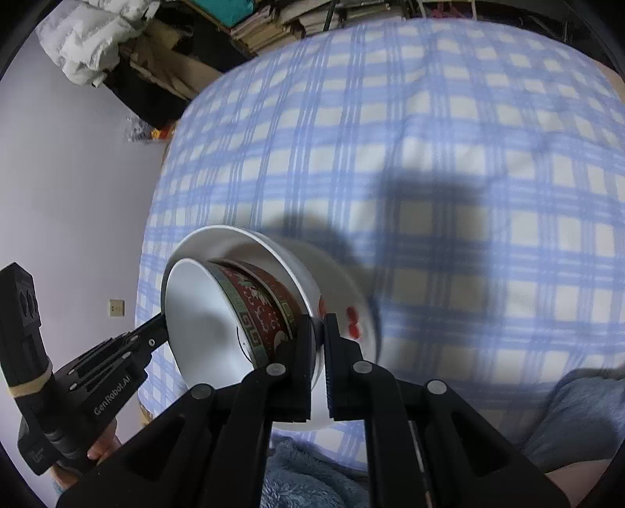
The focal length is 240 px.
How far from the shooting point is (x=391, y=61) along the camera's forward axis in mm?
205

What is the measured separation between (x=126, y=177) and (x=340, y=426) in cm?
128.8

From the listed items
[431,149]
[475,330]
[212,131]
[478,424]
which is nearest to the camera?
[478,424]

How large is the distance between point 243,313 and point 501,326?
185mm

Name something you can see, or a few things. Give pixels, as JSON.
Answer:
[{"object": "wall", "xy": [78, 176]}]

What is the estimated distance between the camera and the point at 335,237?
216 millimetres

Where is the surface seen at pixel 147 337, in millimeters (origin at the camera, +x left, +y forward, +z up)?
(118, 137, -56)

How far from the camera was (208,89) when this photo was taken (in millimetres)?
410

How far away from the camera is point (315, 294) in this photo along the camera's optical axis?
0.124 metres

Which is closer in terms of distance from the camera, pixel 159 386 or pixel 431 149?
pixel 431 149

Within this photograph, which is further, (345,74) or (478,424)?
(345,74)

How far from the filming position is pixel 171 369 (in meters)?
0.325

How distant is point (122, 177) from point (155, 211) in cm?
79.0

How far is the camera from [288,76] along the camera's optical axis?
27.1 cm

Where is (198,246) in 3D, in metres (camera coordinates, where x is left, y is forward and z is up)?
(0.078, 0.153, 0.009)

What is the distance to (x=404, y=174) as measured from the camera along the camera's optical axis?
0.619 feet

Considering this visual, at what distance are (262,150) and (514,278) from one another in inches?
11.49

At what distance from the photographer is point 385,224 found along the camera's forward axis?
0.195m
